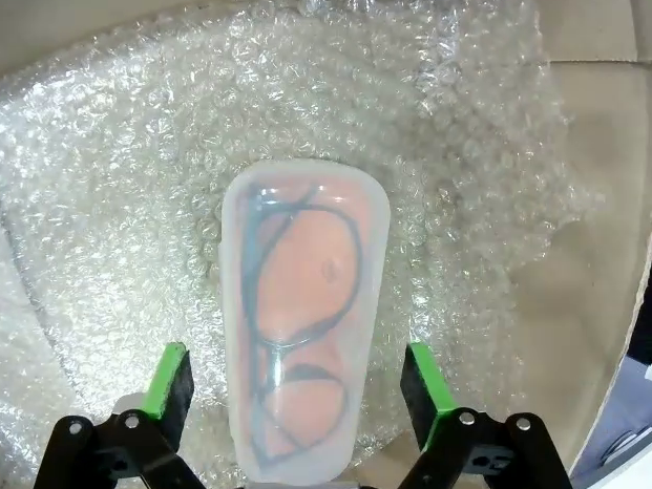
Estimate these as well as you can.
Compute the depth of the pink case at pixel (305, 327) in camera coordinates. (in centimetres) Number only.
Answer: 14.8
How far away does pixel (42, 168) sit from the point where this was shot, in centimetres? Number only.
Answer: 12.8
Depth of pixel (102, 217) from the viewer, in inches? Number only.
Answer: 5.5
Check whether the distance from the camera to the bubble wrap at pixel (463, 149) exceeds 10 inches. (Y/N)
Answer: N
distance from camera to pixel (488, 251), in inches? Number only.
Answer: 5.1
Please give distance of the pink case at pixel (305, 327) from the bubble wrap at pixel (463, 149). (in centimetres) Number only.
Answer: 9.2
